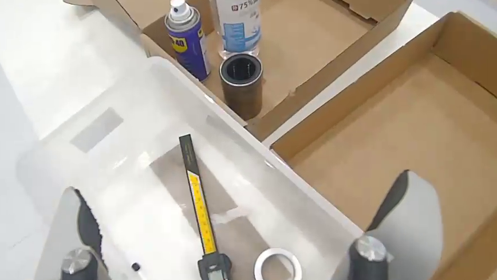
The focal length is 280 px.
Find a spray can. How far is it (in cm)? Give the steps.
Position in the image: (184, 26)
Edge pixels: (172, 42), (204, 35)
Span in pixels = √((204 - 172)² + (42 - 35)²) = 33 px
True span ≈ 4.1 cm
Distance from the camera = focal length · true span / span in pixels = 280 · 4.1 / 33 = 34.8 cm
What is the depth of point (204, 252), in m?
0.305
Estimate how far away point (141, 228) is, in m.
0.333
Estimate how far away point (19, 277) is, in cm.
102.1
